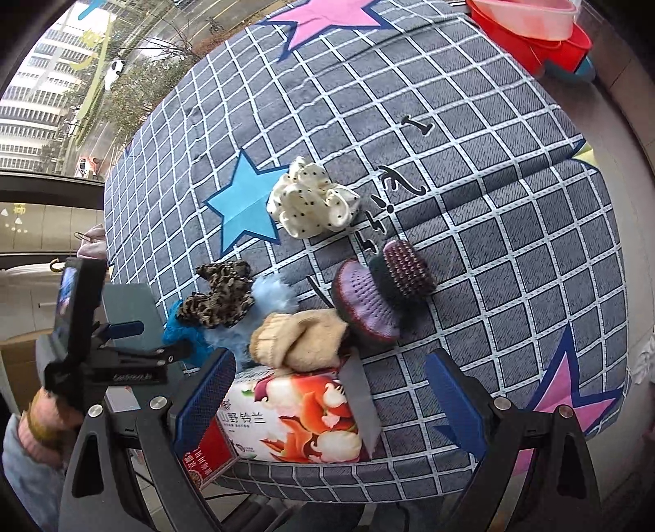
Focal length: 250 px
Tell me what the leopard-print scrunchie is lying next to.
The leopard-print scrunchie is next to fluffy blue items on the patterned cloth.
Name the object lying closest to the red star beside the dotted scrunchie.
The star beside the dotted scrunchie is light blue, not red, and the dotted scrunchie is the object closest to it.
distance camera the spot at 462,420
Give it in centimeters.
7.0 cm.
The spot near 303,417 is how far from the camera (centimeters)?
17.7 cm.
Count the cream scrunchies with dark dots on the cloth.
There is one cream scrunchie with dark dots.
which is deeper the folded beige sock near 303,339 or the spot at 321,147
The spot at 321,147.
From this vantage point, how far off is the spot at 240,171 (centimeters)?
26.8 cm.
